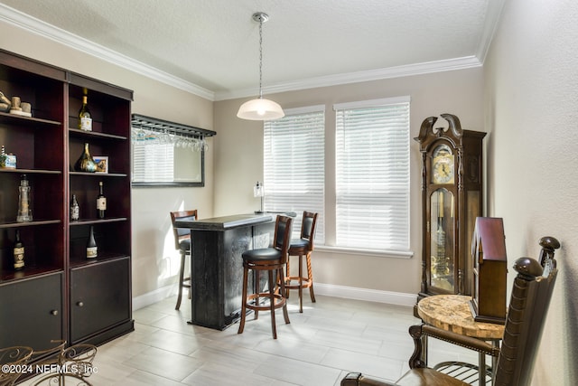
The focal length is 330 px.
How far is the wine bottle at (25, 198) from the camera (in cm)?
258.0
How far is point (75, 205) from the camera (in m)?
2.932
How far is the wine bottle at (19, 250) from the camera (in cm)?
255.7
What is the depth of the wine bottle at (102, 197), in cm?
313.9
